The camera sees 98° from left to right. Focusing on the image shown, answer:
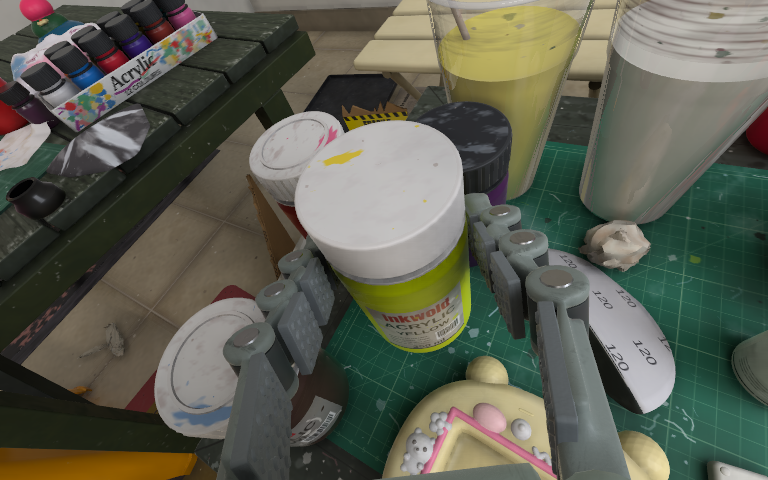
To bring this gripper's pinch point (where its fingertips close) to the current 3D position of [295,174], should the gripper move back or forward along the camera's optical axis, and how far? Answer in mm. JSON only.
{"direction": "forward", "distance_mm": 40}

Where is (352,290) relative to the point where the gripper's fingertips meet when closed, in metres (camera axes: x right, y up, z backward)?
(-0.020, -0.017, 0.013)

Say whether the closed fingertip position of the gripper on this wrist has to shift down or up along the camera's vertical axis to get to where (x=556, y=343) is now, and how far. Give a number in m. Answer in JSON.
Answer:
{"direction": "down", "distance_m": 0.018}

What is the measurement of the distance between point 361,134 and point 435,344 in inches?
4.53

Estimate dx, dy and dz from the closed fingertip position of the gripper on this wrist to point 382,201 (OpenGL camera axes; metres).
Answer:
(-0.007, 0.017, 0.040)

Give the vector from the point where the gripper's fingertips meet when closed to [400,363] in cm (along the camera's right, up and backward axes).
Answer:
(0.5, -8.4, -8.7)

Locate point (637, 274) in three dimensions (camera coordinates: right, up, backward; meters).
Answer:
(0.176, -0.024, -0.232)

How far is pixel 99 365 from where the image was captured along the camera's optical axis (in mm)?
815

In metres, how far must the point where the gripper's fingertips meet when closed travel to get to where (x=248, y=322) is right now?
0.079

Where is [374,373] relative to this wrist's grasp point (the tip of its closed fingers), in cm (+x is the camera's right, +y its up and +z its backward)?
(-1.3, -9.1, -8.7)

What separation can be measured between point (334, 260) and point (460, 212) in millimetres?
47

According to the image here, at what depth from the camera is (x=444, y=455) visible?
0.571 feet

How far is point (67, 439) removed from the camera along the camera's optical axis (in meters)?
0.366

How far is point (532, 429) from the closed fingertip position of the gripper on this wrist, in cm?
11.8

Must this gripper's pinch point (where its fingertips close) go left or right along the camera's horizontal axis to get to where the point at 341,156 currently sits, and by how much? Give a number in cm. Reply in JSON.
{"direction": "left", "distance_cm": 2.3}

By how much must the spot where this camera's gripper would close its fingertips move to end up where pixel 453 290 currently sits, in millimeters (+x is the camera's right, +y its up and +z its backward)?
(23, -17, 8)

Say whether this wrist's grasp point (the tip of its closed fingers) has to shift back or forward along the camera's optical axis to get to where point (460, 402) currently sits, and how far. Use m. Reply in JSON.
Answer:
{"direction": "forward", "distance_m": 0.035}

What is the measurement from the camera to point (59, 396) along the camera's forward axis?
0.388 m

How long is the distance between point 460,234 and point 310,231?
54mm

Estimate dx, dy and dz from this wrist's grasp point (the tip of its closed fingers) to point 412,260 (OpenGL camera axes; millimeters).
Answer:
(3, -3, 40)
